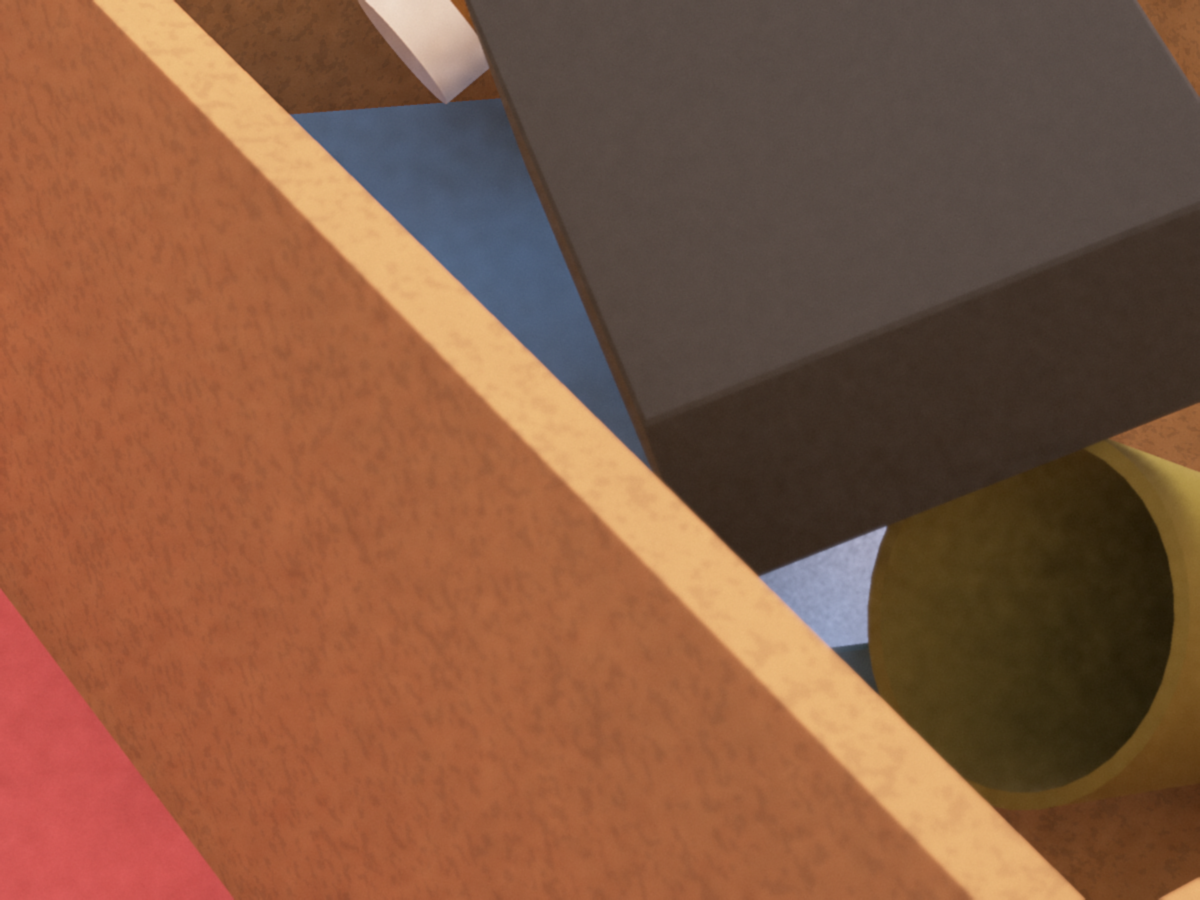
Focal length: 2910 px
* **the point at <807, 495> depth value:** 49 cm
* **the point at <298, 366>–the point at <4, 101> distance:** 10 cm
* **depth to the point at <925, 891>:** 34 cm
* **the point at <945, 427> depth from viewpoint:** 49 cm
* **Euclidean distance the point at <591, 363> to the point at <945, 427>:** 13 cm
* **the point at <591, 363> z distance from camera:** 60 cm
